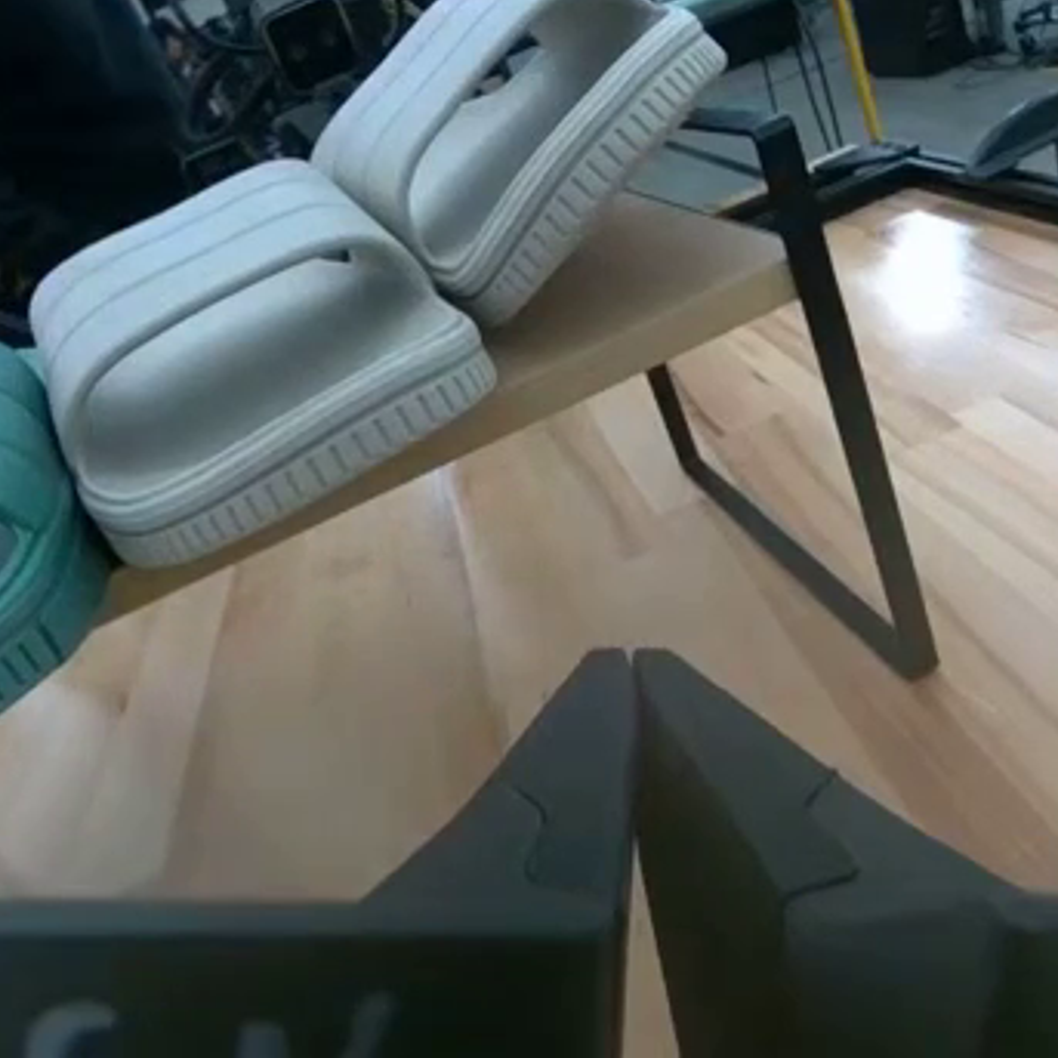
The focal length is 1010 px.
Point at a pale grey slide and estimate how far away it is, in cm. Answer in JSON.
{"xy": [257, 347], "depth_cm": 22.9}
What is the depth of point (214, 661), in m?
0.507
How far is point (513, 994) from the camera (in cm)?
3.6
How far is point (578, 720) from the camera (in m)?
0.085
